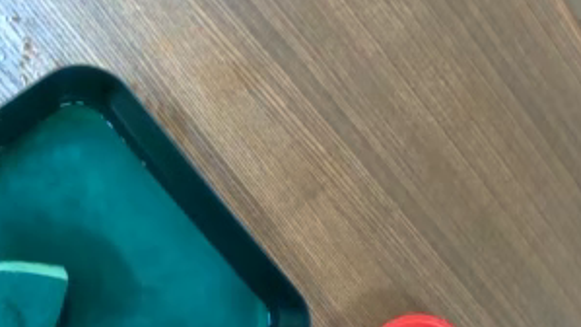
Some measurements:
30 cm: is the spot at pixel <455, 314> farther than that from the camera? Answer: yep
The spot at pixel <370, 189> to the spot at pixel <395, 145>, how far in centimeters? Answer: 3.8
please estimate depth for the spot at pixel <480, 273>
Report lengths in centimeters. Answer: 43.5
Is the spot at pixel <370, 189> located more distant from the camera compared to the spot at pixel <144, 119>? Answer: yep
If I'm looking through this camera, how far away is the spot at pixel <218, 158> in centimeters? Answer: 37.4
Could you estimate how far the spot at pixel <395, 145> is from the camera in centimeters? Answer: 42.6
